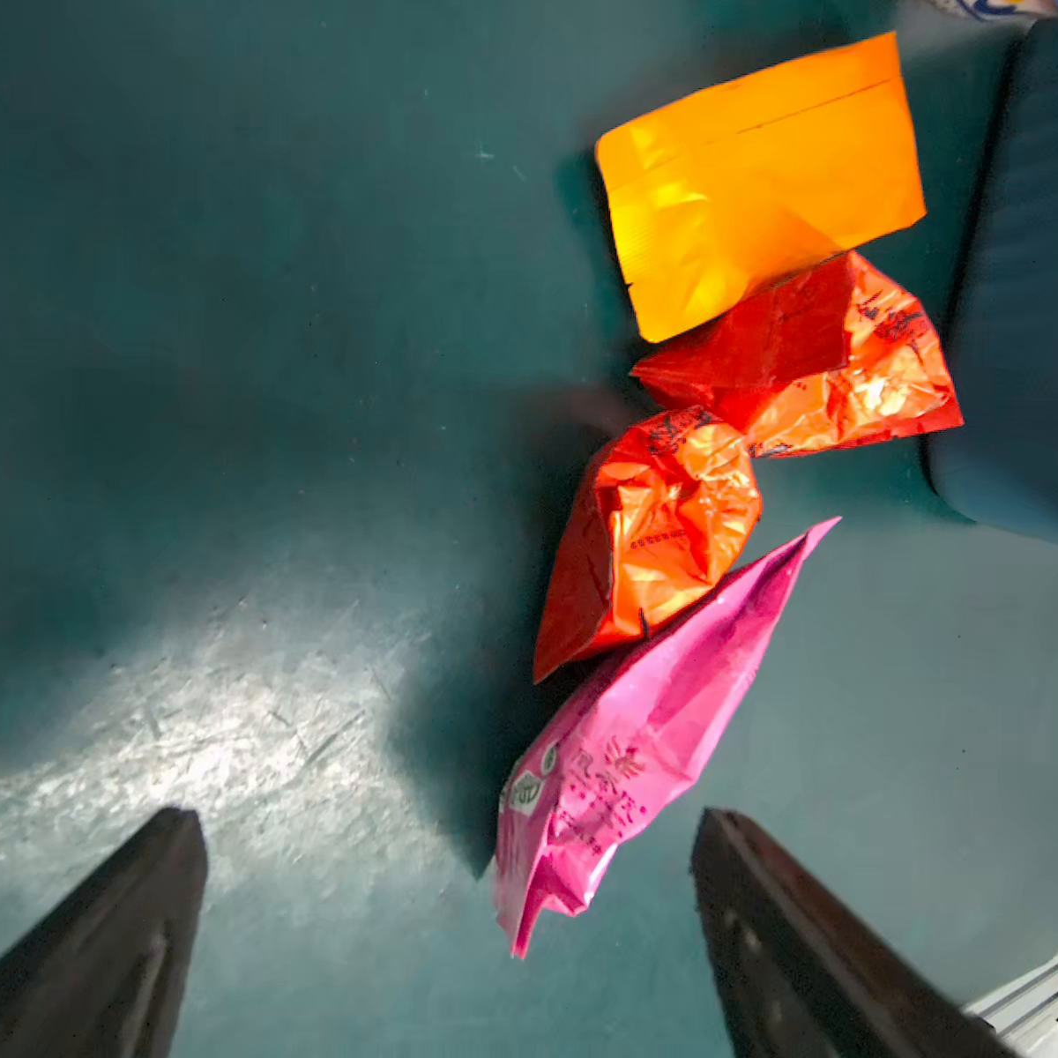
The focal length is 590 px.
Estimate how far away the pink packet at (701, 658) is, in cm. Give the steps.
Physical span ≈ 12.9 cm
Opposite edges: (494, 900), (816, 525)
Span in the image = sqrt((816 - 494)^2 + (900 - 525)^2) = 494 px
Distance = focal length * physical span / span in the image = 590 * 12.9 / 494 = 15.4 cm
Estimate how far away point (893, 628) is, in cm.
28.4
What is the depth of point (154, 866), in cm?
7.9
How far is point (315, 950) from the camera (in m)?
0.160
